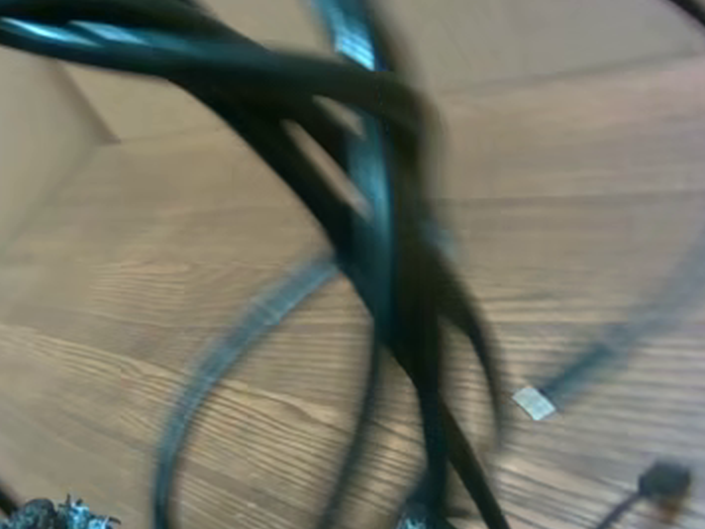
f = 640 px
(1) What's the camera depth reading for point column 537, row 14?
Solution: Around 0.599 meters.
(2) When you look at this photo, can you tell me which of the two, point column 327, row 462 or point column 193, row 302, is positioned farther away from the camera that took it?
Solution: Point column 193, row 302 lies farther out.
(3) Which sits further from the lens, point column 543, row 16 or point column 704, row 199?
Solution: It's point column 543, row 16.
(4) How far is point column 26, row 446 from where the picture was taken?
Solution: It's 0.560 meters away.
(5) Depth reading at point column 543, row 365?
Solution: Somewhere near 0.412 meters.
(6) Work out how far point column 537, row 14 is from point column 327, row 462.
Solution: It's about 0.425 meters.
